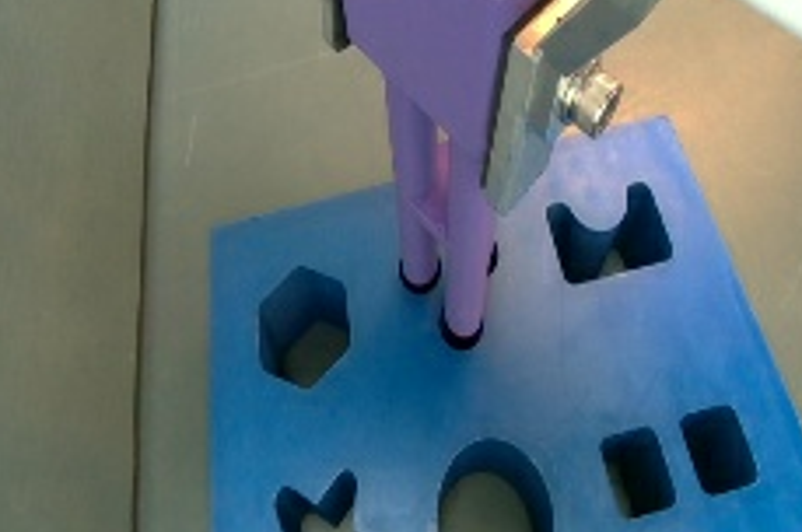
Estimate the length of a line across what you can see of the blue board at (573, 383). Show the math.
Real size ≈ 23.1 cm
Edge pixels: (211, 383), (779, 383)
Apparent size = 779 - 211 = 568 px
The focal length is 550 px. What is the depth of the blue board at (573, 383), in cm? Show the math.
Depth = focal length × real size / apparent size = 550 × 23.1 / 568 = 22.4 cm
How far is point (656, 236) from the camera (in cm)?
25.5
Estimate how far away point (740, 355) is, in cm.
22.1
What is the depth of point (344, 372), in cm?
23.0
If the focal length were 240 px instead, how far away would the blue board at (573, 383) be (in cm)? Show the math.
Depth = focal length × real size / apparent size = 240 × 23.1 / 568 = 9.8 cm
